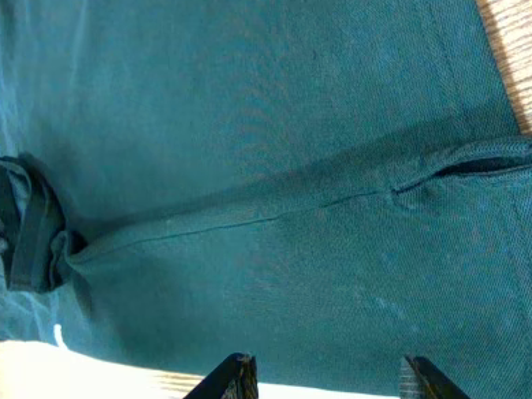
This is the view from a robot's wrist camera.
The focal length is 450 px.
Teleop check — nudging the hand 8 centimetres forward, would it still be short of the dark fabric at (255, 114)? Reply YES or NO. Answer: YES
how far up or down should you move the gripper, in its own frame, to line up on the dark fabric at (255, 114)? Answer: The up/down move of the end effector in its own frame that lines it up with the dark fabric at (255, 114) is 2.6 centimetres up.
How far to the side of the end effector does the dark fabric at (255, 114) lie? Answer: With respect to the gripper tips, the lateral displacement of the dark fabric at (255, 114) is 3.6 centimetres left.
